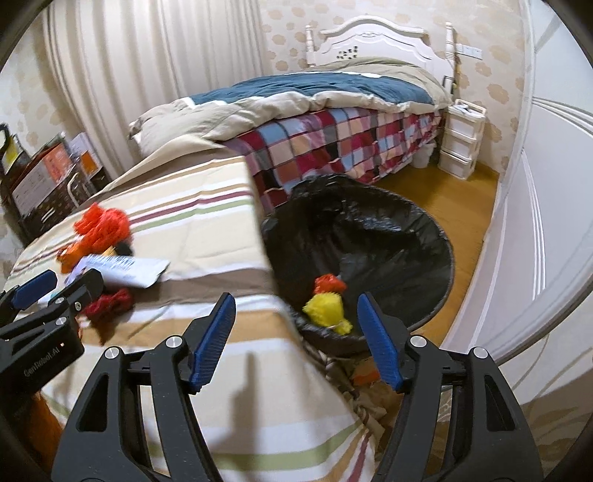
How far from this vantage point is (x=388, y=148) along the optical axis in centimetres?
92.6

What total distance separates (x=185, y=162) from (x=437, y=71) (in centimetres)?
197.2

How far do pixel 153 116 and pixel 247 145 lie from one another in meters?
0.73

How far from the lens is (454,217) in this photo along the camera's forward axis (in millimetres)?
1094

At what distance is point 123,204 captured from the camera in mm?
303

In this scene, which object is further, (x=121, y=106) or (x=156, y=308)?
(x=121, y=106)

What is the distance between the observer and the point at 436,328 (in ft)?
2.25

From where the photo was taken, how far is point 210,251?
0.651 feet

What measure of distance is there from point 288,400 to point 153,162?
428 mm

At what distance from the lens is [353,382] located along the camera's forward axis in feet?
1.76

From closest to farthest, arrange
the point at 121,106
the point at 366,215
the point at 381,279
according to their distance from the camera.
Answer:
1. the point at 381,279
2. the point at 366,215
3. the point at 121,106

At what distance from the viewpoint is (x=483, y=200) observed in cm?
118.5

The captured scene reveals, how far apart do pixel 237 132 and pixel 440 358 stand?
542 millimetres

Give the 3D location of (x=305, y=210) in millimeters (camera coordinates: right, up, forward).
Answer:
(15, 49, 380)

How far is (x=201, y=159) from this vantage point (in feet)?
1.16

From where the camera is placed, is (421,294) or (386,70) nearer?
(421,294)

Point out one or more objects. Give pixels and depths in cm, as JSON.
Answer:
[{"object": "black-lined bin", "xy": [389, 237], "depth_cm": 35.1}]

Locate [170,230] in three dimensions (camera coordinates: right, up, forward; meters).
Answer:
(-0.143, 0.010, 0.231)
